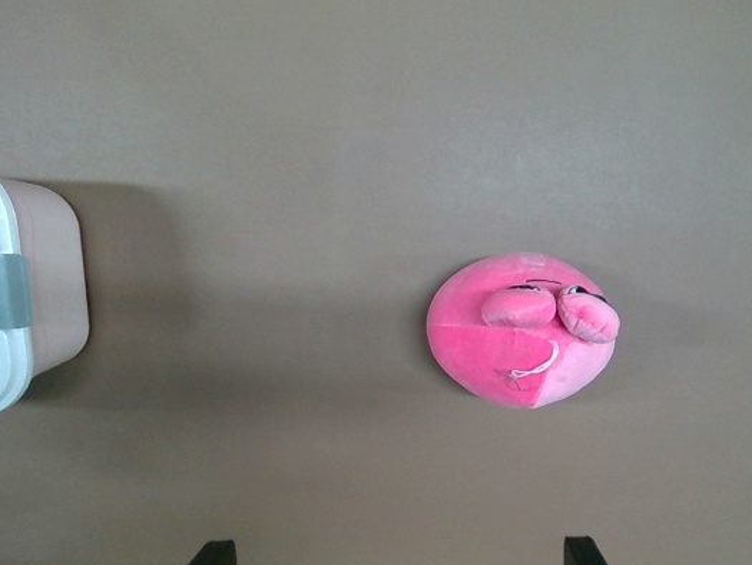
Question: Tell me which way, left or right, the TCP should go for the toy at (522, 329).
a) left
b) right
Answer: b) right

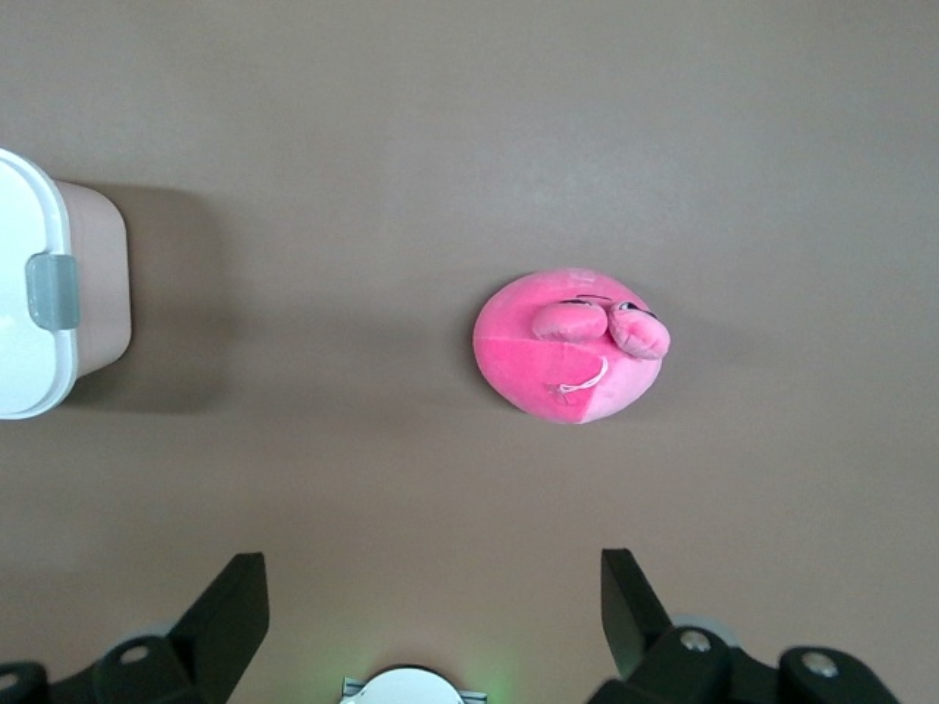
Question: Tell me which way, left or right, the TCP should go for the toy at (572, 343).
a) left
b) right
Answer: b) right

